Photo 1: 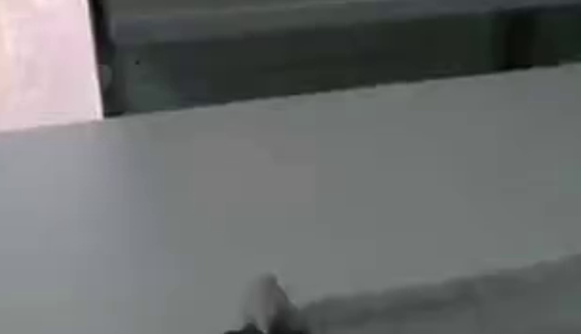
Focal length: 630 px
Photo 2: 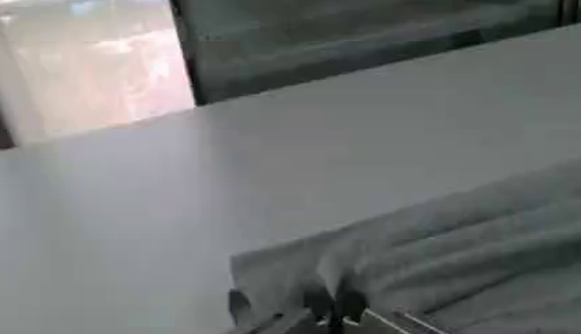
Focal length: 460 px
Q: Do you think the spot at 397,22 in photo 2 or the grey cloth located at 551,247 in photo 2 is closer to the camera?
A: grey cloth located at 551,247 in photo 2
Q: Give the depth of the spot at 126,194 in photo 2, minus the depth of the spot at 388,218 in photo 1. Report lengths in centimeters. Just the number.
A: 6.3
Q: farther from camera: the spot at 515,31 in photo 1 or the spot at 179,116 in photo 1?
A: spot at 515,31 in photo 1
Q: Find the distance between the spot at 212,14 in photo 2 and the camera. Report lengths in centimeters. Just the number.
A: 141.4
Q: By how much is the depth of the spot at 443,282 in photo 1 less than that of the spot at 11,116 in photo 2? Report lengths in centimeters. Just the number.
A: 134.3
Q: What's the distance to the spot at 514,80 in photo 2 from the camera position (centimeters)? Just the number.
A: 48.9
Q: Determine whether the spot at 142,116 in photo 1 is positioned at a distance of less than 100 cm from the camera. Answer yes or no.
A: yes
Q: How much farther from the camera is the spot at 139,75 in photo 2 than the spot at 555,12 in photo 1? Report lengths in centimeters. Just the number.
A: 25.7
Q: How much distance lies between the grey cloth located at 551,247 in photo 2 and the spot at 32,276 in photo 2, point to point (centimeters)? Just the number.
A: 30.3
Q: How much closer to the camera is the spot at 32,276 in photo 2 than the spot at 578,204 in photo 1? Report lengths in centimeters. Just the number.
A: 4.5
